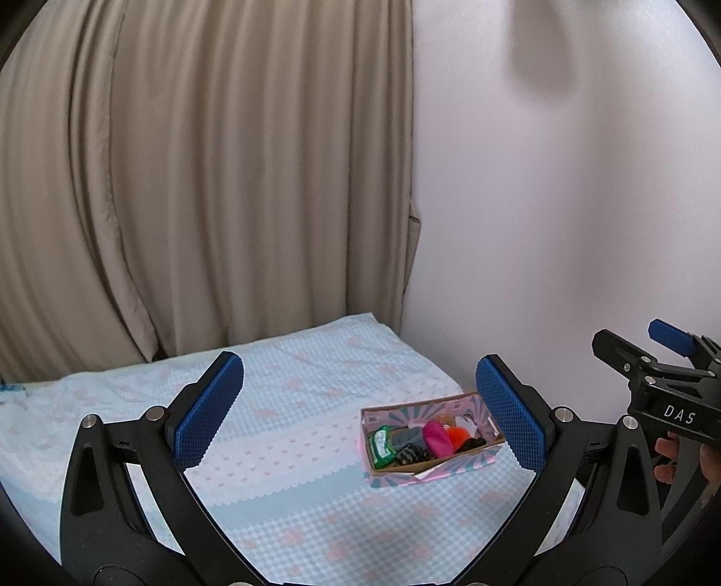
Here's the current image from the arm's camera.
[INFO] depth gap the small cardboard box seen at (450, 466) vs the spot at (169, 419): 16.9 in.
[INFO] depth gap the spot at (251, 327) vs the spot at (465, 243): 5.4 in.
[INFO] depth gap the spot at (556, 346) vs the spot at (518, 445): 21.6 in.
